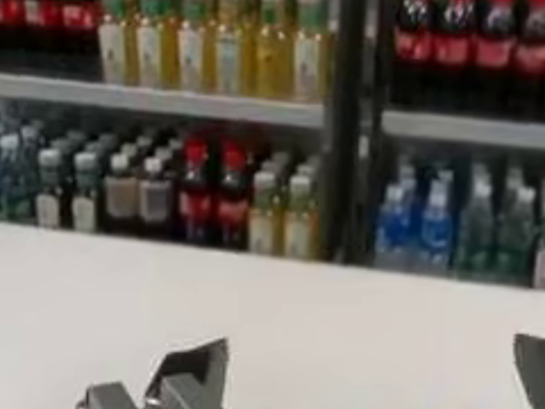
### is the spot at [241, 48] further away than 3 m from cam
no

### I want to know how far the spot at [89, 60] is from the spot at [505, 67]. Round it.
0.8 m

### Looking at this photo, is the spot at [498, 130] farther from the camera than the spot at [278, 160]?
no

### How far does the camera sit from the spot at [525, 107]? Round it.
1.3 m

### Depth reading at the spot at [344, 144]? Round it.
1.3 m

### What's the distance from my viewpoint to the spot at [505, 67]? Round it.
1.3 m

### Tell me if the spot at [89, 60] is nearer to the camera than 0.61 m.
no

